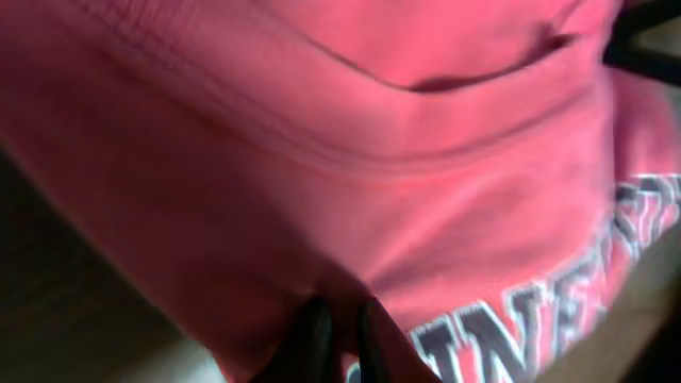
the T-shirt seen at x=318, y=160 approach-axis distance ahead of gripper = 1.2 inches
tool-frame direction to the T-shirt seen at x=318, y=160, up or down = up
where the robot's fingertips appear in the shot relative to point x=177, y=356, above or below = above
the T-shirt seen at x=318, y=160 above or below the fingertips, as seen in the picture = above
